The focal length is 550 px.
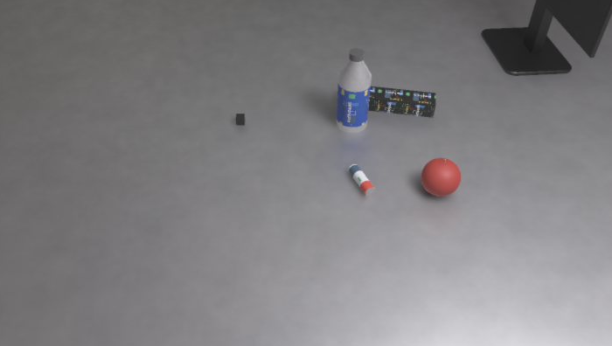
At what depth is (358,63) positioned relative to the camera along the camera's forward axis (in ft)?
3.538

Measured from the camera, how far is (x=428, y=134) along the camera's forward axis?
45.90 inches

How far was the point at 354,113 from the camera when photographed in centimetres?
113.5

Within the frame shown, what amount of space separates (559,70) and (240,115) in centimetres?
77.8

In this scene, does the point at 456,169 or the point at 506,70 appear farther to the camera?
the point at 506,70

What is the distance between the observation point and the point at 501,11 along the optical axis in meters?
1.580

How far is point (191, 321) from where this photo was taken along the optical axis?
0.832 meters

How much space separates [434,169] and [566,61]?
617mm

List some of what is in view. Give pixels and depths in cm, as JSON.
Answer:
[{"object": "box", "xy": [402, 101], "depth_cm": 119.5}, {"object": "bottle", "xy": [353, 93], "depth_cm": 110.3}, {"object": "monitor", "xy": [571, 6], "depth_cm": 118.4}, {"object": "battery", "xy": [361, 179], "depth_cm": 103.5}]

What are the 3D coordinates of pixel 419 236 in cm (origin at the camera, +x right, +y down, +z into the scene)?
(19.7, 11.1, 95.9)

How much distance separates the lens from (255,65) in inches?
53.74

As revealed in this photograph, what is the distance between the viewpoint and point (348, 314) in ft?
2.766

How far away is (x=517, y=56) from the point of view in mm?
1382

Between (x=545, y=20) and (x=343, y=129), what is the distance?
59.2cm

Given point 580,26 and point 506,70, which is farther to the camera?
point 506,70

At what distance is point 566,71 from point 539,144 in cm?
30.7

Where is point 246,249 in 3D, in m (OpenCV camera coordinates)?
(-0.101, 0.130, 0.936)
